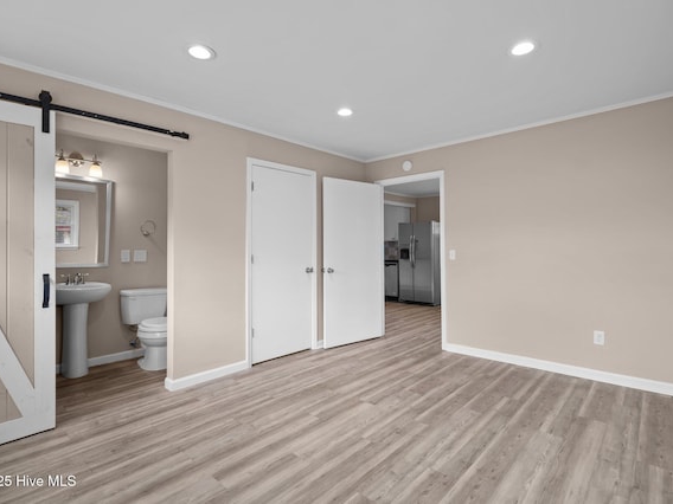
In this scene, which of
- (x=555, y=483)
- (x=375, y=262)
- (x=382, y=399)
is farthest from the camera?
(x=375, y=262)

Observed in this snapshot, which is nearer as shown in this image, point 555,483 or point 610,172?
point 555,483

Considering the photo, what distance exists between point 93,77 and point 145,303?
7.38 feet

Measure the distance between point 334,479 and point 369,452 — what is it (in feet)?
1.03

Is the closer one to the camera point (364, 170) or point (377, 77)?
point (377, 77)

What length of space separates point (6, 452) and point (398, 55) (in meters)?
3.29

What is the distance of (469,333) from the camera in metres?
4.08

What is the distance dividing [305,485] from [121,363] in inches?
114

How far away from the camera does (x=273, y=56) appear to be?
2380 millimetres

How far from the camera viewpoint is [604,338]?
3.21 m

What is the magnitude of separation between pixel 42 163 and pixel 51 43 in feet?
2.39

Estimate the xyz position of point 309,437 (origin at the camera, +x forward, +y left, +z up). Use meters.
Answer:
(2.35, 0.16, -1.14)

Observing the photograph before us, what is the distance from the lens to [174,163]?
319 cm

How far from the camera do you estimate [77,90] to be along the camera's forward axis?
8.87ft

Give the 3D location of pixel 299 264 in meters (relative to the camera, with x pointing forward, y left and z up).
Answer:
(4.22, 0.41, -0.14)

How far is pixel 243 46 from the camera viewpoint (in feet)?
7.44

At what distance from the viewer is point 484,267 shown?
396 cm

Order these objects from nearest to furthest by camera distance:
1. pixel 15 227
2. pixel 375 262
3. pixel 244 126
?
pixel 15 227 → pixel 244 126 → pixel 375 262

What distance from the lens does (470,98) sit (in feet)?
9.88

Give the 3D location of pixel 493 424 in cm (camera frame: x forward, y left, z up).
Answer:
(248, -104, -114)

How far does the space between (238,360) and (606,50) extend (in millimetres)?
3669

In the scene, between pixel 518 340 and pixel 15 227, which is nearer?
pixel 15 227

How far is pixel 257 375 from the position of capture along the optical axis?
3.50 metres
